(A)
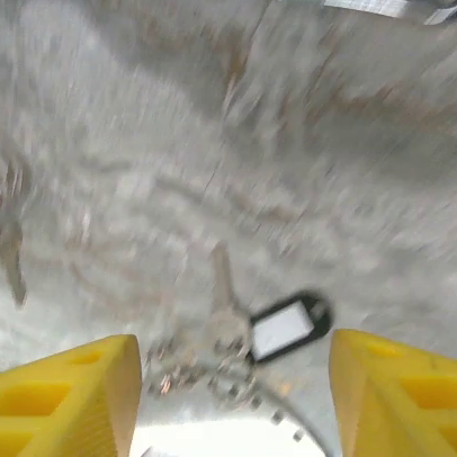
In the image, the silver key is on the left.
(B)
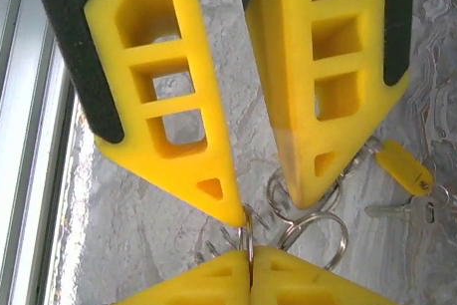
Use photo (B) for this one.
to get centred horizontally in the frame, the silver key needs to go left.
